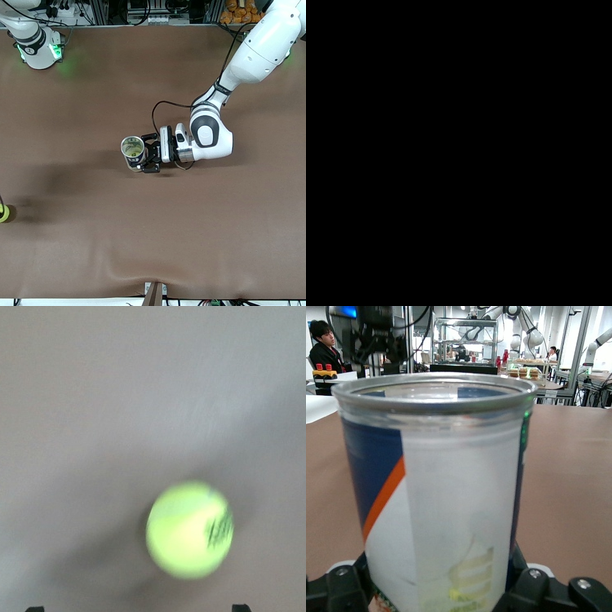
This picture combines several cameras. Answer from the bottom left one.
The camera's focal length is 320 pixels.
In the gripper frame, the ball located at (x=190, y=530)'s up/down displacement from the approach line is 27 millimeters up.
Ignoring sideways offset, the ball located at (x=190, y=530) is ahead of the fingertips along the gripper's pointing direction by 72 millimeters.
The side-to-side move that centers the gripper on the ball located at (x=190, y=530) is 34 millimeters to the right.
